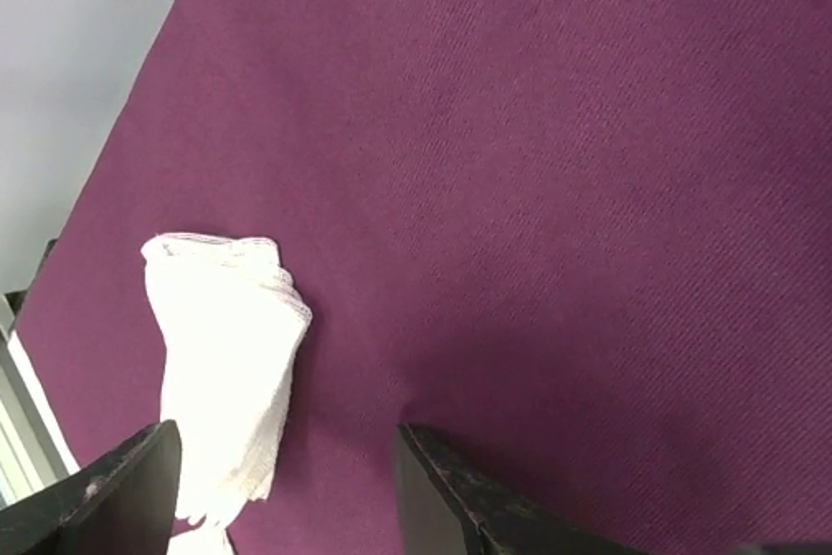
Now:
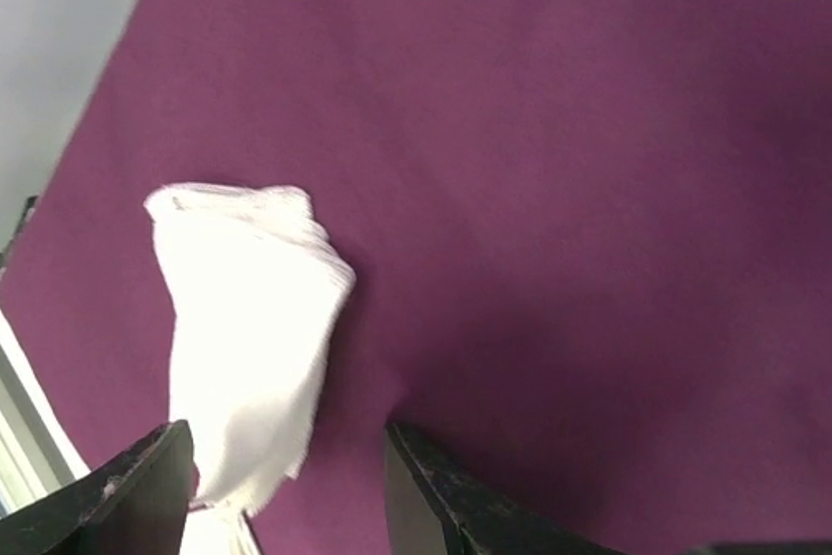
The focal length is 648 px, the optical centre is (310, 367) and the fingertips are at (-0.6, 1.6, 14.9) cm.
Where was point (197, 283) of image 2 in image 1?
[185, 321]
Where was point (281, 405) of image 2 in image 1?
[249, 431]
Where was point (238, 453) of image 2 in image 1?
[213, 474]
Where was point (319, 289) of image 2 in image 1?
[281, 326]
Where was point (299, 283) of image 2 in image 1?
[265, 322]
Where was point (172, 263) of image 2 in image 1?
[162, 302]
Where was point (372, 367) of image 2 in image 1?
[328, 398]
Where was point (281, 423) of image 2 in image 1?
[249, 448]
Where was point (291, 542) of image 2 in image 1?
out of view
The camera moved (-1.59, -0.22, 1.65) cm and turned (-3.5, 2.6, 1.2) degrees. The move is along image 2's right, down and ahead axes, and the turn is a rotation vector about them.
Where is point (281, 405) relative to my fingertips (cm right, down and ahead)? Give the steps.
In image 1: (249, 431)
Lens distortion: small
With the camera's turn undone = (249, 431) rotated by (3.5, -2.6, -1.2) degrees = (220, 393)
Shift in x = 220 - 281 = -61 px
Pixels from centre = 220 - 310 = -90 px
Depth = (focal length · move right - pixels from centre · move ahead) / shift = (648 · (-1.59) - (-90) · 1.65) / (-61) = (-1030.32 - (-148.5)) / (-61) = -881.82 / (-61) = 14.5 cm
Right of the camera = (x - centre x) · depth / focal length = (281 - 310) · 14.5 / 648 = -0.6 cm
Down from the camera = (y - centre y) · depth / focal length = (405 - 367) · 14.5 / 648 = 0.9 cm
From the fingertips = (right, down, depth) - fingertips = (-0.6, 0.9, 14.5) - (-0.6, 1.6, 14.9) = (0.0, -0.7, -0.4) cm
Between the fingers? yes
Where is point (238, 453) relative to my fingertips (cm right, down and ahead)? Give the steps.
In image 1: (213, 474)
Lens distortion: small
With the camera's turn undone = (213, 474) rotated by (3.5, -2.6, -1.2) degrees = (185, 437)
Shift in x = 185 - 238 = -53 px
Pixels from centre = 185 - 310 = -125 px
Depth = (focal length · move right - pixels from centre · move ahead) / shift = (648 · (-1.59) - (-125) · 1.65) / (-53) = (-1030.32 - (-206.25)) / (-53) = -824.07 / (-53) = 15.5 cm
Right of the camera = (x - centre x) · depth / focal length = (238 - 310) · 15.5 / 648 = -1.7 cm
Down from the camera = (y - centre y) · depth / focal length = (453 - 367) · 15.5 / 648 = 2.1 cm
From the fingertips = (right, down, depth) - fingertips = (-1.7, 2.1, 15.5) - (-0.6, 1.6, 14.9) = (-1.1, 0.5, 0.6) cm
Between the fingers? yes
